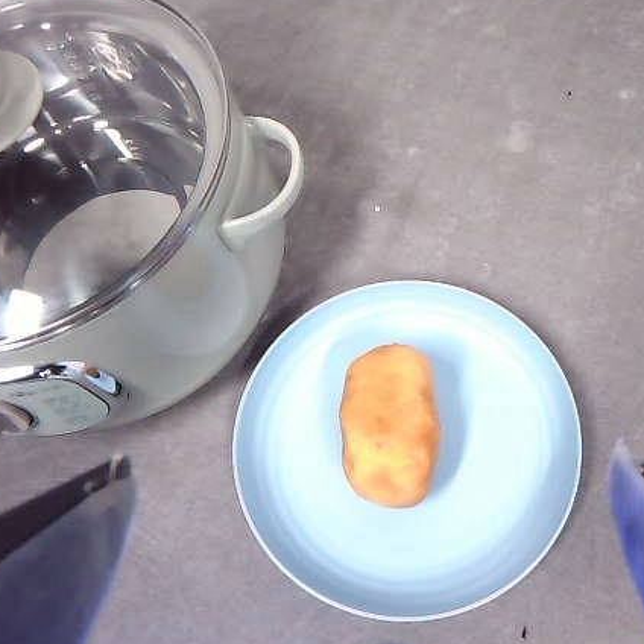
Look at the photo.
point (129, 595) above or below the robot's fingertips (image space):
below
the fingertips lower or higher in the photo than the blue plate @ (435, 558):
higher
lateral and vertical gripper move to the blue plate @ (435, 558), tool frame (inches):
right by 1.3, down by 7.1
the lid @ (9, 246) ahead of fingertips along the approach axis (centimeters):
34.1
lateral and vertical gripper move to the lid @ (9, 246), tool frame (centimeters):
left by 24.7, down by 3.5
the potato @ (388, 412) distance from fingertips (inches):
9.2
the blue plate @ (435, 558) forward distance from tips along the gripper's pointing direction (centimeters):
20.1
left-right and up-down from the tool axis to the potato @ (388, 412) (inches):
right by 0.2, down by 3.8
